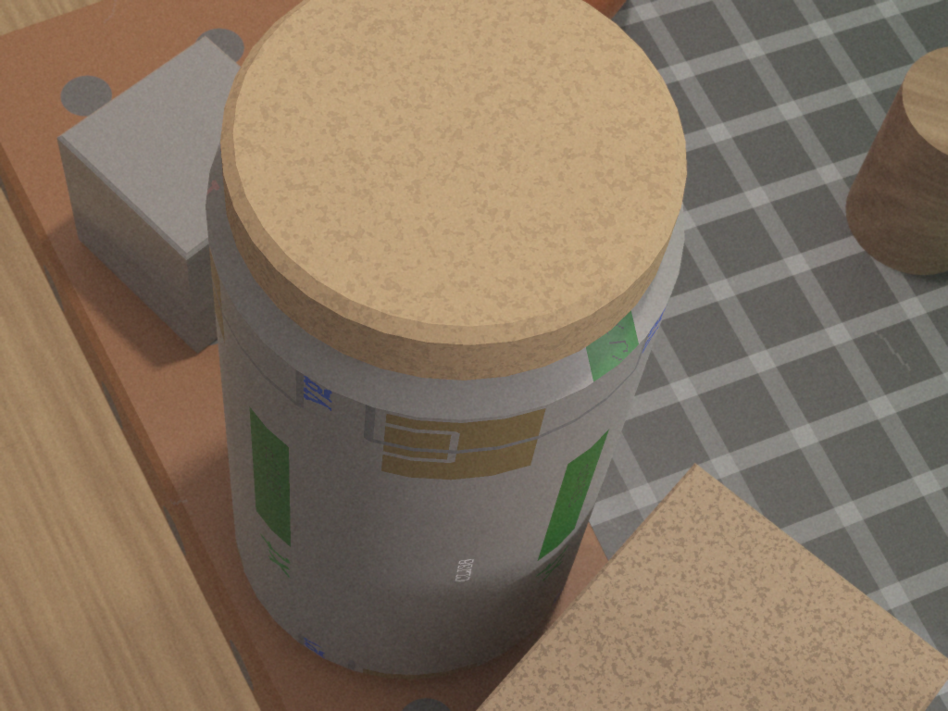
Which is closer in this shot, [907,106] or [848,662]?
[848,662]

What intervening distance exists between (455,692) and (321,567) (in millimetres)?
65

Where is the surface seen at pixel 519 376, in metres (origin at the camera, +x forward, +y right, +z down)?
(0.264, 0.007, 0.003)

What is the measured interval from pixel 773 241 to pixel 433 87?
0.20 m

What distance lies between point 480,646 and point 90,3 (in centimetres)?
130.9

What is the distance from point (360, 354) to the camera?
0.845 ft

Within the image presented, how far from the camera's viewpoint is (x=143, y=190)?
15.09 inches

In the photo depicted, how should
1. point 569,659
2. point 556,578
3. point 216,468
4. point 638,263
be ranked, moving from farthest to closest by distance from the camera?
point 216,468
point 556,578
point 569,659
point 638,263

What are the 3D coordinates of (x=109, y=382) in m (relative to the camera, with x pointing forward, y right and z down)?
(0.414, -0.088, 0.007)

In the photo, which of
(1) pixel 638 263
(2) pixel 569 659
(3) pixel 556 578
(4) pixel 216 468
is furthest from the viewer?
(4) pixel 216 468

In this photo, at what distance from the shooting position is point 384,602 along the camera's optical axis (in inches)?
13.15

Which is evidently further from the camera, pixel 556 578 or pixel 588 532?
pixel 588 532

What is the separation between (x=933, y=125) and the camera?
40.5 centimetres

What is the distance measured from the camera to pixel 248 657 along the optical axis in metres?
0.38

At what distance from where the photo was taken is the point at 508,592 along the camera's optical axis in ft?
1.12

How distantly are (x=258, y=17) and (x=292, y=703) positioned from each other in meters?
0.19

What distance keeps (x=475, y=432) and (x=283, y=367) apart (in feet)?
0.10

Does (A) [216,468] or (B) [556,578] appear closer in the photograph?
(B) [556,578]

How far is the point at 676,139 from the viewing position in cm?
26.9

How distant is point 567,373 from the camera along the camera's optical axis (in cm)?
26.6

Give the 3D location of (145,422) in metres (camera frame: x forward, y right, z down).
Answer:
(0.405, -0.078, 0.016)

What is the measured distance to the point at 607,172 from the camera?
0.26 meters

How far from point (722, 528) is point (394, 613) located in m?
0.07
